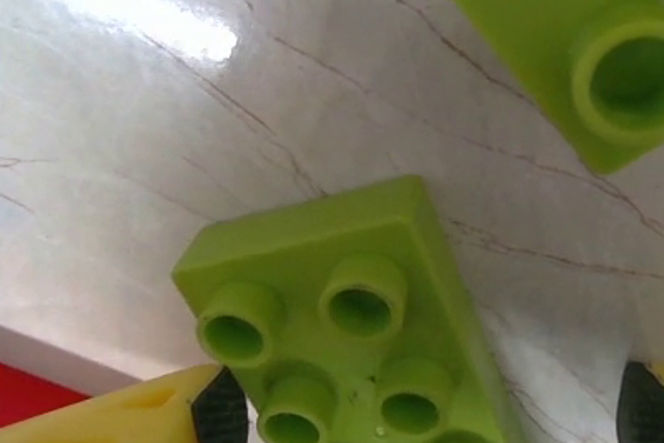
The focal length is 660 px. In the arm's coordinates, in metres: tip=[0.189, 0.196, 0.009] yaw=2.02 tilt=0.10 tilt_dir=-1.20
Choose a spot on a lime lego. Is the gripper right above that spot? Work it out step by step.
Lime lego: pixel (381, 382)
Where the gripper would land: (432, 397)
Offset right in the picture ≈ -0.005 m
Offset up in the picture ≈ 0.016 m
Picture right, in the arm's axes = (cos(yaw), sin(yaw)) = (cos(2.02), sin(2.02)) = (-0.434, 0.901)
Picture up, in the arm's axes = (-sin(yaw), cos(yaw)) = (-0.901, -0.434)
Move = offset right · picture right + offset up · picture up = -0.005 · (-0.434, 0.901) + 0.016 · (-0.901, -0.434) = (-0.012, -0.011) m
Goal = tip + move = (0.189, 0.196) + (-0.012, -0.011) = (0.177, 0.185) m
Distance to move = √((-0.012)² + (-0.011)²) = 0.016 m
Lined up (within 0.02 m)? 0.016 < 0.02, so yes
